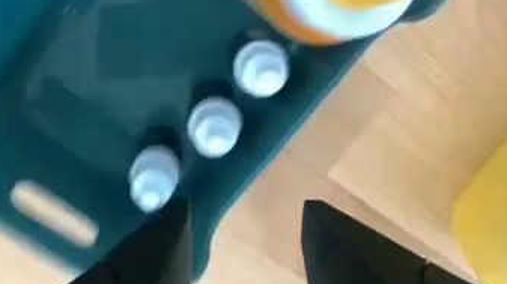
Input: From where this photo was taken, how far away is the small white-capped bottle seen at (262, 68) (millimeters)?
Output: Approximately 157 mm
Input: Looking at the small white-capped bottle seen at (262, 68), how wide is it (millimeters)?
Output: Approximately 18 mm
